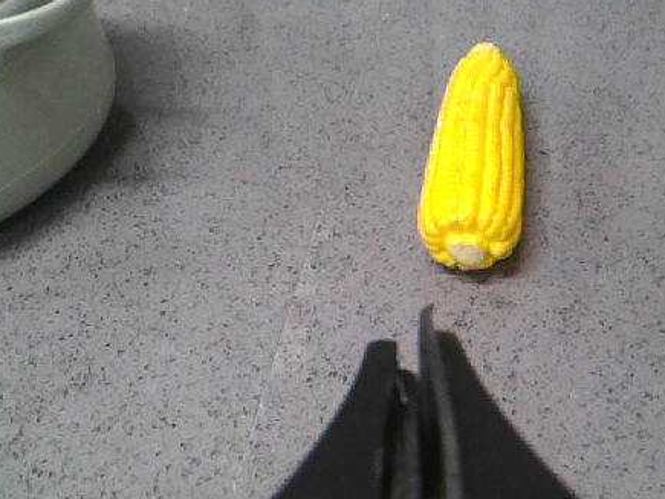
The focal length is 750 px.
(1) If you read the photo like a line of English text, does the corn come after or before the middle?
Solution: after
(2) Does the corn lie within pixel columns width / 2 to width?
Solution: yes
